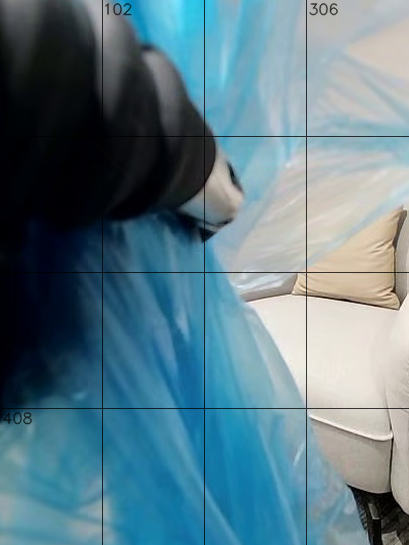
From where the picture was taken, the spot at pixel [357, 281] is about 96.5 cm away.
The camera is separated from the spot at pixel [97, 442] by 7.3 cm.
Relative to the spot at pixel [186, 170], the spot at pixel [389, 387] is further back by 51.8 cm.
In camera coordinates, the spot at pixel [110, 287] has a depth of 7.5 cm.
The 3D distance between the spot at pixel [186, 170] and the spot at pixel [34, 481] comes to 7.1 cm.
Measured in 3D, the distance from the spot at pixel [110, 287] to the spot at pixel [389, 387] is 66.2 cm.
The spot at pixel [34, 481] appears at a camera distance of 6.5 cm.
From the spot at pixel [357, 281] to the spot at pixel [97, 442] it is 102.4 cm.
